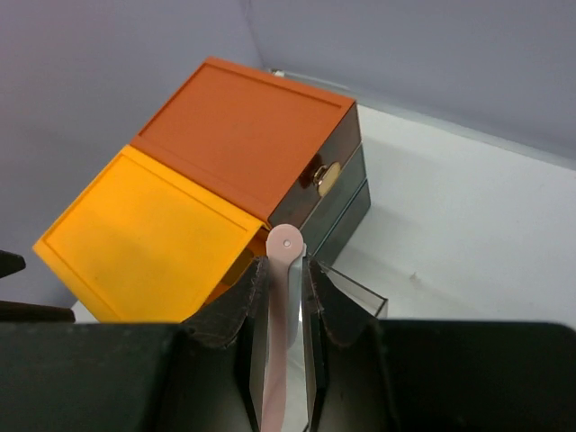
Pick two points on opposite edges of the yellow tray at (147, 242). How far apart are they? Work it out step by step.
True span ≈ 16.1 cm
Edge pixels: (90, 311), (204, 189)
Span in the image = √((204 - 90)² + (311 - 189)²) = 167 px
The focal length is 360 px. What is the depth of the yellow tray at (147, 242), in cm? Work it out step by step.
Depth = focal length × true span / span in the image = 360 × 16.1 / 167 = 34.7 cm
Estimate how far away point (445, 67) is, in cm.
53.8
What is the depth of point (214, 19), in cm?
66.6
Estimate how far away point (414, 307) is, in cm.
48.0
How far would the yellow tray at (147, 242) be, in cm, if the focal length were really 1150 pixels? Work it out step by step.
Depth = focal length × true span / span in the image = 1150 × 16.1 / 167 = 110.9 cm
